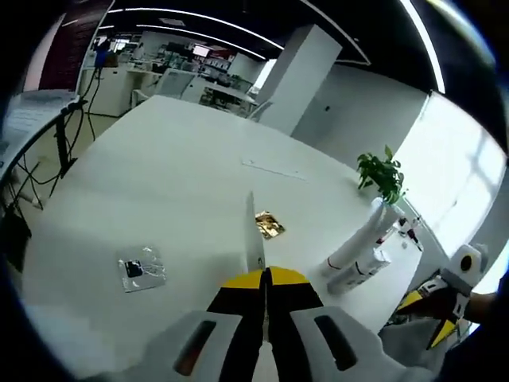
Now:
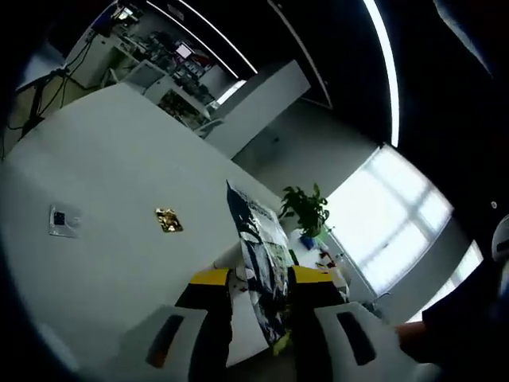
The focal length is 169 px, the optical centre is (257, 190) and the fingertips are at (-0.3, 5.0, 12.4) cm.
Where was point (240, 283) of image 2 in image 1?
[359, 277]
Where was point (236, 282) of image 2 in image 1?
[356, 277]
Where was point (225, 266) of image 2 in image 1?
[344, 262]
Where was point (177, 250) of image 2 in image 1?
[287, 256]
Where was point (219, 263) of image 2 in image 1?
[336, 258]
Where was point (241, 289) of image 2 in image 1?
[358, 283]
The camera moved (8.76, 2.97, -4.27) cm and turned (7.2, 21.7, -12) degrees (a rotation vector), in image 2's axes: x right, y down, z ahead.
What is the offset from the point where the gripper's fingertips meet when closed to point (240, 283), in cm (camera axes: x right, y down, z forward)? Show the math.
In image 1: (359, 277)
Lens distortion: too large to triangulate
Depth ≈ 29.1 cm
Right of the camera ≈ -3.3 cm
Down from the camera ≈ 18.0 cm
Offset = (right, down, depth) - fingertips = (-3.3, 18.0, 29.1) - (-0.3, 5.0, 12.4) = (-3.0, 13.0, 16.7) cm
Would closing now pinch that exact spot? no
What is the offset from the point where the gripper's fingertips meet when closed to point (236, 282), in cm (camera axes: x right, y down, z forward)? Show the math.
In image 1: (356, 277)
Lens distortion: too large to triangulate
Depth ≈ 28.8 cm
Right of the camera ≈ -4.0 cm
Down from the camera ≈ 17.7 cm
Offset = (right, down, depth) - fingertips = (-4.0, 17.7, 28.8) - (-0.3, 5.0, 12.4) = (-3.7, 12.7, 16.4) cm
Would closing now pinch that exact spot? no
